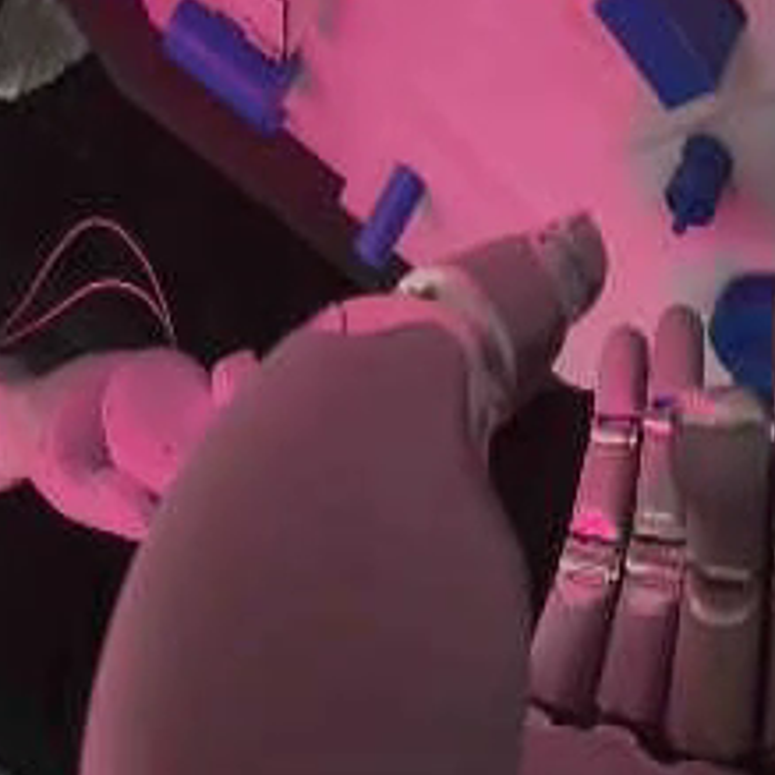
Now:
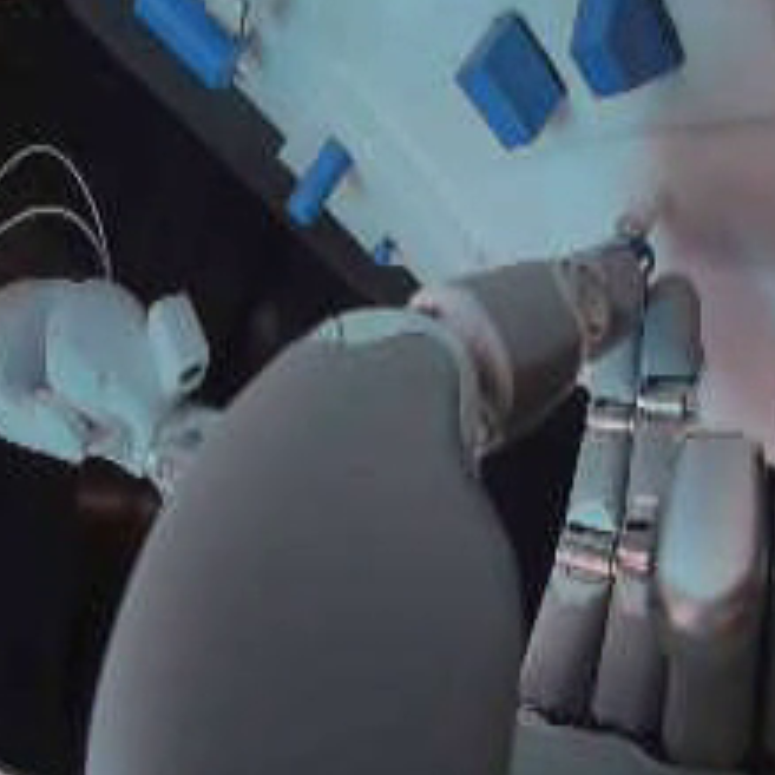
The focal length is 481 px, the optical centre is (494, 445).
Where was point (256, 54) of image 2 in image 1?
[306, 84]
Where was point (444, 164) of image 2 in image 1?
[543, 171]
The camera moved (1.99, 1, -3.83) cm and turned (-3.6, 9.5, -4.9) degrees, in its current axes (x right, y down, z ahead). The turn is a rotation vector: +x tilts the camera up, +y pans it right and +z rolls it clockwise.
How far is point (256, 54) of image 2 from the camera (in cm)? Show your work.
Same point in image 1: (306, 84)
Lens distortion: too large to triangulate
Depth by eye ≈ 21.4 cm
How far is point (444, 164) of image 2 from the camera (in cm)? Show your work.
Same point in image 1: (543, 171)
Lens distortion: too large to triangulate
Depth by eye ≈ 19.6 cm
